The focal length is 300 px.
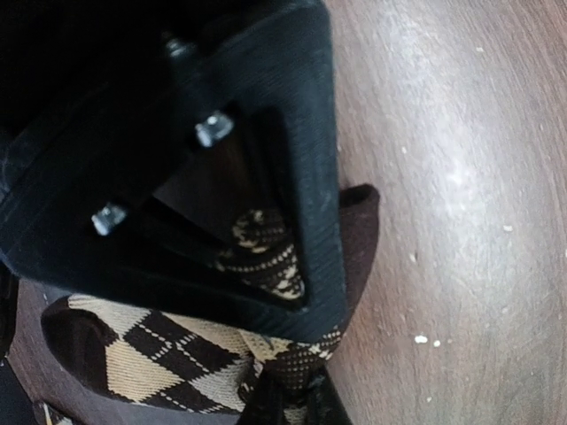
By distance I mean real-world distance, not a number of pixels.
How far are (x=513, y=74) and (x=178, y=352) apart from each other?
0.566ft

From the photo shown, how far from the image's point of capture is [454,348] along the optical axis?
9.7 centimetres

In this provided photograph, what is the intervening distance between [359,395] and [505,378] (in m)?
0.066

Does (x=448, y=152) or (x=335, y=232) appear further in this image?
(x=448, y=152)

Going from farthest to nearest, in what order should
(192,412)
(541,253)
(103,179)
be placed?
1. (192,412)
2. (541,253)
3. (103,179)

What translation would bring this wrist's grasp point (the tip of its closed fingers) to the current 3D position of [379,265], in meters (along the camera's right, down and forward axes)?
(0.029, -0.038, 0.004)

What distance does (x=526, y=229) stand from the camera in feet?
0.281

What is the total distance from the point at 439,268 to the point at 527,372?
7.3 centimetres

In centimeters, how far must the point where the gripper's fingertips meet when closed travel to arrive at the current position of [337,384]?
2.6

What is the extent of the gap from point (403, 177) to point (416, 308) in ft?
0.152

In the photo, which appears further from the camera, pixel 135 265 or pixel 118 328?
pixel 118 328

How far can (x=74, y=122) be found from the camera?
0.032 metres

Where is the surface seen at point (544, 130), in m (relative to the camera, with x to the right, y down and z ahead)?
(0.093, -0.033, 0.079)

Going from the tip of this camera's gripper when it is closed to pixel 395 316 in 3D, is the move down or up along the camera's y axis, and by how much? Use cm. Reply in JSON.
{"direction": "up", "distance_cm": 1.9}

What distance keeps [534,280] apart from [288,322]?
0.096m

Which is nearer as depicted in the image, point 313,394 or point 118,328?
point 313,394

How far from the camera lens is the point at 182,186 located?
4.16 inches

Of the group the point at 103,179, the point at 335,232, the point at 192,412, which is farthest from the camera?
the point at 192,412

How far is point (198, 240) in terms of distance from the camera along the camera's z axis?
6.8 centimetres

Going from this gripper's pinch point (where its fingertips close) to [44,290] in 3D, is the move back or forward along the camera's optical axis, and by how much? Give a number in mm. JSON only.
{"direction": "forward", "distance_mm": 40}

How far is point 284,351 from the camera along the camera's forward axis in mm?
77

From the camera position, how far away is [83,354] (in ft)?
0.392

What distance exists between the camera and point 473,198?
0.088m

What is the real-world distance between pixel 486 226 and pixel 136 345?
15.4cm

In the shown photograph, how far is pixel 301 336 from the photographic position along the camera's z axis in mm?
75

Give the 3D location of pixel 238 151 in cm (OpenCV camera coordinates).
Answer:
(-1.8, -2.4, 10.0)

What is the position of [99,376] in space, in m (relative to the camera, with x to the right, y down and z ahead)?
(-0.101, 0.082, 0.121)
